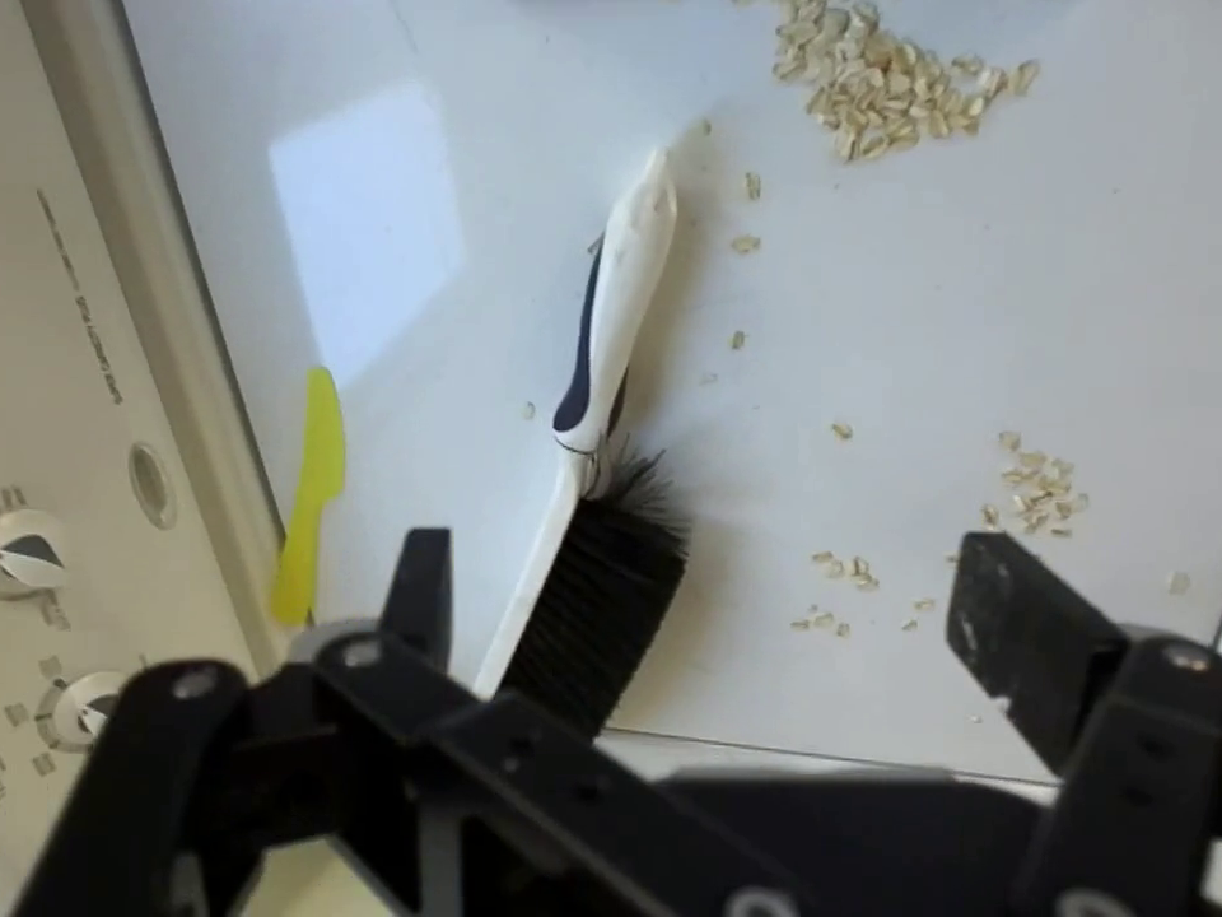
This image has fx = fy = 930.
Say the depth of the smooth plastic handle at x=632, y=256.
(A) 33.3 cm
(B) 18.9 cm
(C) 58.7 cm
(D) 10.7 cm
A
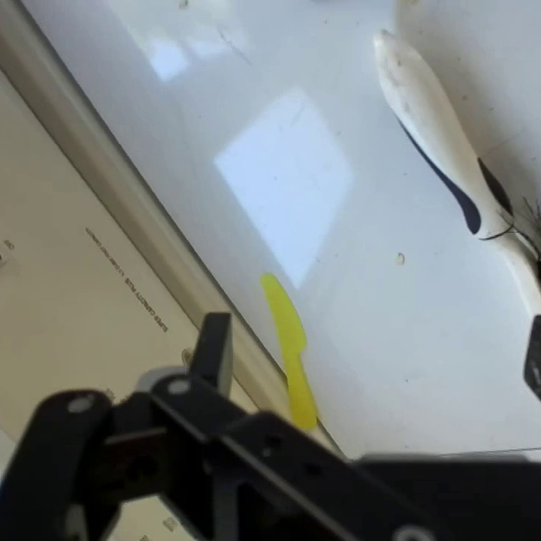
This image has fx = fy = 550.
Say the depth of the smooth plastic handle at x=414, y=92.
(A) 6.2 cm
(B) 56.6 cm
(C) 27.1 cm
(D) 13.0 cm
C
